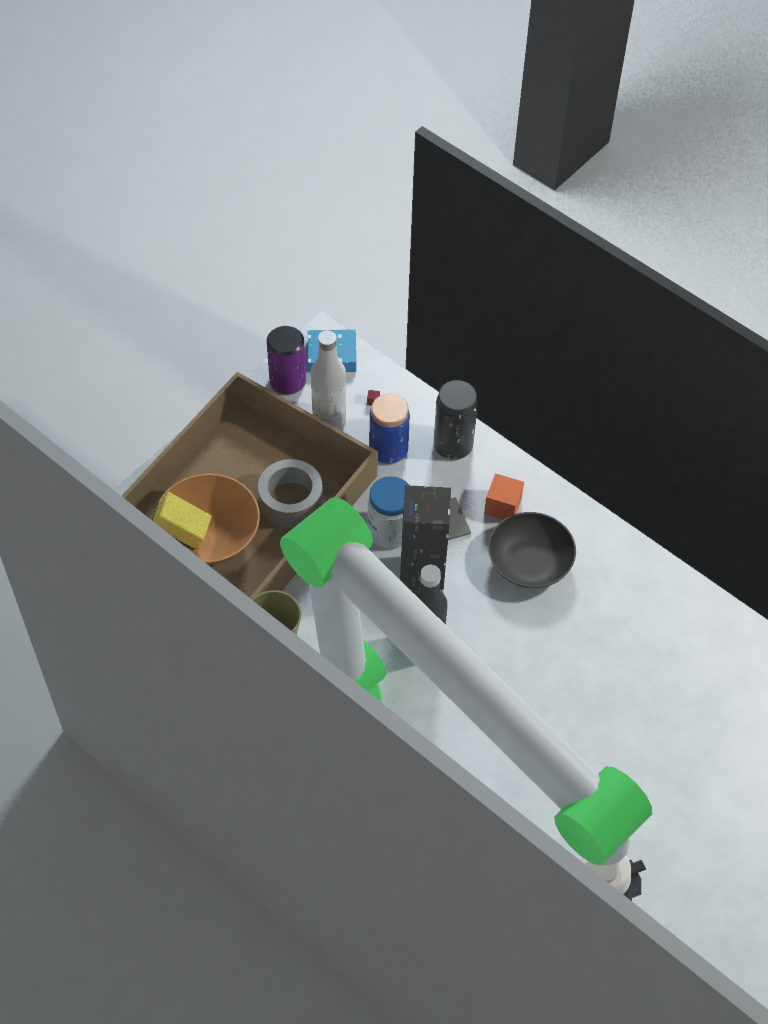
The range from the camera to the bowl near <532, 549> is 2.71 m.
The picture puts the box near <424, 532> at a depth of 2.51 m.
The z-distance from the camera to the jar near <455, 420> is 2.71 m.
